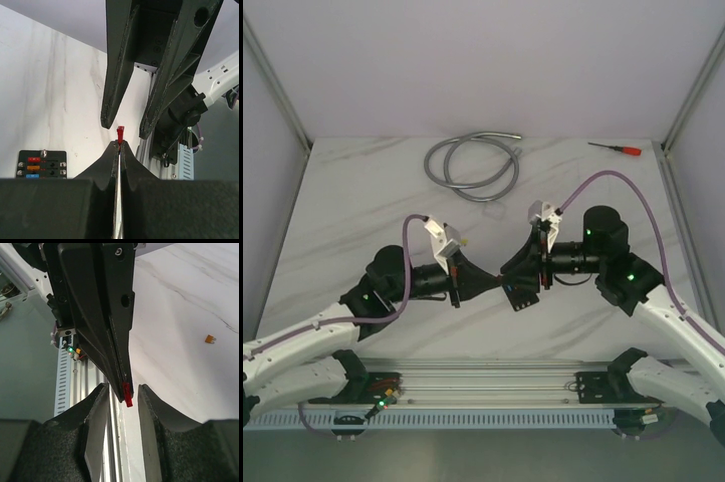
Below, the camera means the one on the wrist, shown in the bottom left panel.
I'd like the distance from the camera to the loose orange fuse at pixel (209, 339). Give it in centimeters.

42.7 centimeters

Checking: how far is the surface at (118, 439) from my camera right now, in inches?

15.2 inches

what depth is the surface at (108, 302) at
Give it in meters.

0.152 meters

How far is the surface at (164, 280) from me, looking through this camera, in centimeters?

56.9 centimeters

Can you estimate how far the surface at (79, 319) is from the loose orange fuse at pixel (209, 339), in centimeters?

34.2 centimeters

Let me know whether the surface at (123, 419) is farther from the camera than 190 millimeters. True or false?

true

